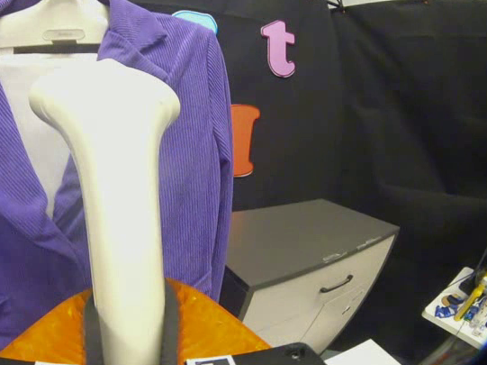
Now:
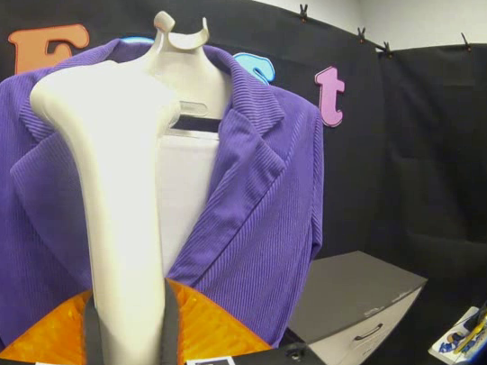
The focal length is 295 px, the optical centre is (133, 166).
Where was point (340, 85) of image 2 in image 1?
[289, 37]
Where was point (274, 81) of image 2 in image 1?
[218, 37]
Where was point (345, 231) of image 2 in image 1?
[304, 178]
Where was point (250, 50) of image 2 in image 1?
[191, 7]
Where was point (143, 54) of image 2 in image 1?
[37, 3]
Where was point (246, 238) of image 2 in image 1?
hidden
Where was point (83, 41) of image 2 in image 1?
hidden
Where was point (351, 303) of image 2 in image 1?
[308, 245]
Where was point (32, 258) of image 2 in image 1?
out of view
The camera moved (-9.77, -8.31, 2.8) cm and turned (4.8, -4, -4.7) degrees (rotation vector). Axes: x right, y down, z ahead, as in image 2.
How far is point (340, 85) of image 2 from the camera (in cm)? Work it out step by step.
Same point in image 1: (289, 37)
Lens distortion: too large to triangulate
Depth by eye ≈ 103.3 cm
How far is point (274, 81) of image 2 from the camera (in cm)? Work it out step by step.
Same point in image 1: (218, 37)
Lens distortion: too large to triangulate
Depth by eye ≈ 99.7 cm
